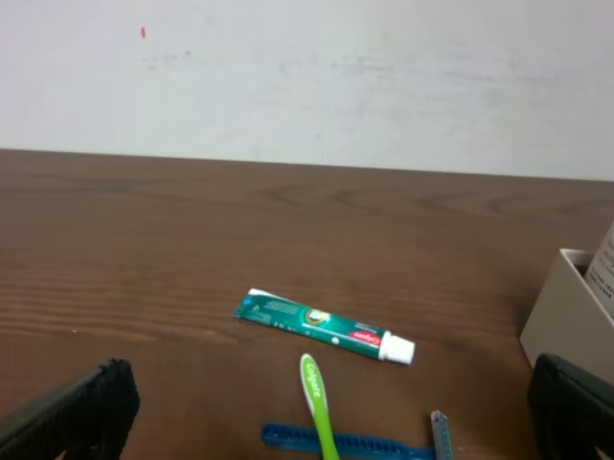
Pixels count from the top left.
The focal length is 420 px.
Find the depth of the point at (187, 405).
approx. 27.2 centimeters

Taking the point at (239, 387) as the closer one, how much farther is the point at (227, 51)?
approx. 25.0 centimeters

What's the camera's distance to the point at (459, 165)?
approx. 61.7 centimeters

